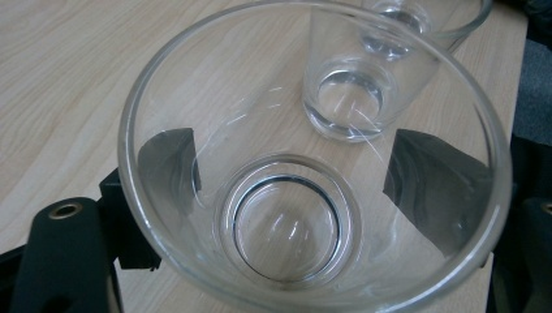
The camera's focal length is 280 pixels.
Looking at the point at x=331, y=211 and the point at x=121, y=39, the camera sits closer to the point at x=331, y=211.
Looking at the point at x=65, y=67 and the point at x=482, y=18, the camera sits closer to the point at x=65, y=67.
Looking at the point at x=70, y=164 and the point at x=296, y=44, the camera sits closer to the point at x=70, y=164.
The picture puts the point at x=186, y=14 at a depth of 23 cm.
